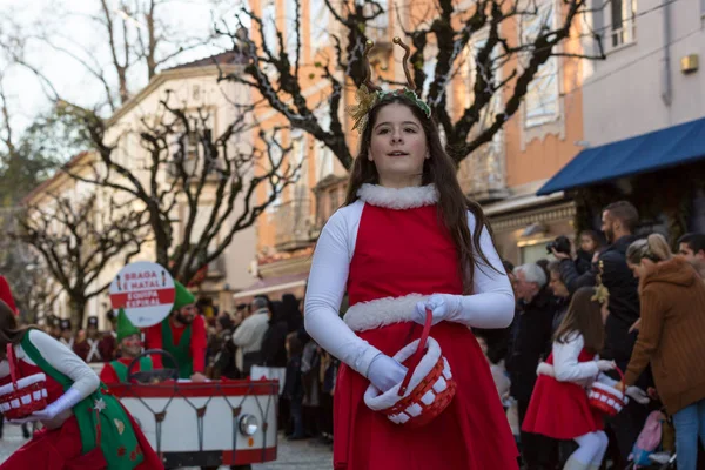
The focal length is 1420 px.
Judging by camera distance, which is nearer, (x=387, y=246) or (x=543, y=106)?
(x=387, y=246)

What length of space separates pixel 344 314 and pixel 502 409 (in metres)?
0.63

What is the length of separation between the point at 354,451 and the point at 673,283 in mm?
5131

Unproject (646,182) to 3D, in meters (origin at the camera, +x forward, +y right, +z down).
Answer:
(18.06, 3.74, -0.66)

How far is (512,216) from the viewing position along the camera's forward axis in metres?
24.1

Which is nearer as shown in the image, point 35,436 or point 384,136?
point 384,136

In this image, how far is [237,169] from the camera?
1125 inches

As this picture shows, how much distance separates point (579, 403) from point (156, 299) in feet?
17.7

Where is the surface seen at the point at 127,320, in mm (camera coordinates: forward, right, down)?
(12578, -1990, 753)

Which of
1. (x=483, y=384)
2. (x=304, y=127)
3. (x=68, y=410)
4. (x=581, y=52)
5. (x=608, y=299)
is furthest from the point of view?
(x=581, y=52)

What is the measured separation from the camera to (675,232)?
1722 cm

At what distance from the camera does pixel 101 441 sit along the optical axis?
7.71 metres

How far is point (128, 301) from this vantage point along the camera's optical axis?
14.1 metres

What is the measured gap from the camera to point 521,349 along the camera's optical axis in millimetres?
11508

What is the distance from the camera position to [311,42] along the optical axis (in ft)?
114

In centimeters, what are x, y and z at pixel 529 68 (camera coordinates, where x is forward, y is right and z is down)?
(1611, 200, -188)

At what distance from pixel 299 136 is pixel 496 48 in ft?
33.5

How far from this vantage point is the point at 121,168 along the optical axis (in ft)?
89.1

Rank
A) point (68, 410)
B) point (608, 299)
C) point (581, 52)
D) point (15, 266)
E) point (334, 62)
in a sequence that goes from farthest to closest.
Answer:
point (15, 266)
point (334, 62)
point (581, 52)
point (608, 299)
point (68, 410)

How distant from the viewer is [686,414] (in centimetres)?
923

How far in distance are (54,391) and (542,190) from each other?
12890 millimetres

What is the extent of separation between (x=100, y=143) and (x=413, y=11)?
6.46m

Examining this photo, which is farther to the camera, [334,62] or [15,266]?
[15,266]
